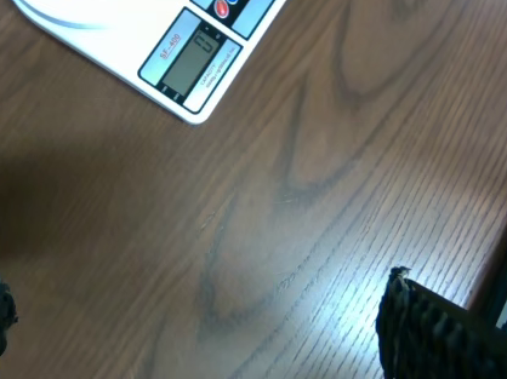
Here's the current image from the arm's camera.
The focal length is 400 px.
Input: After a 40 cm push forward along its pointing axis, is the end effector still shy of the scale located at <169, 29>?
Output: no
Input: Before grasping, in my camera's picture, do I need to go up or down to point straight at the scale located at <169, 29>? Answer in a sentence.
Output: Camera frame says up.
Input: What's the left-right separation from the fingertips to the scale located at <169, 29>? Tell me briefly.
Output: Just about 2.2 cm left.
